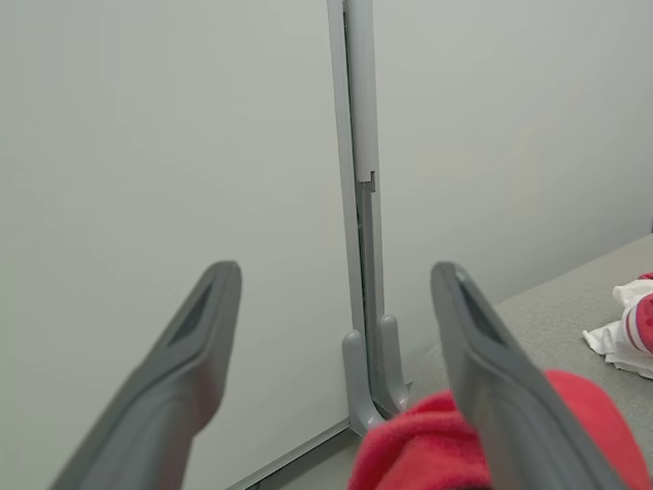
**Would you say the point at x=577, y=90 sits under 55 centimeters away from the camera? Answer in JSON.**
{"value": false}

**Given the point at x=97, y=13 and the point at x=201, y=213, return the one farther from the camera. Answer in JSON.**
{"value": "point at x=201, y=213"}

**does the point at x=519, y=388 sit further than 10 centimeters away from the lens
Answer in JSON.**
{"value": false}

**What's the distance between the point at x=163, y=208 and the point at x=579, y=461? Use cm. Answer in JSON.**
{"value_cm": 61.0}

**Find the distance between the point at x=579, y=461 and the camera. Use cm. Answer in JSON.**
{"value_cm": 5.9}

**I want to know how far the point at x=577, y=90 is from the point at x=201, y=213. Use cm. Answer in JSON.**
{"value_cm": 85.7}

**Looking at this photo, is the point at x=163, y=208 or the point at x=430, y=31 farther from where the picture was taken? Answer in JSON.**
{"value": "point at x=430, y=31"}

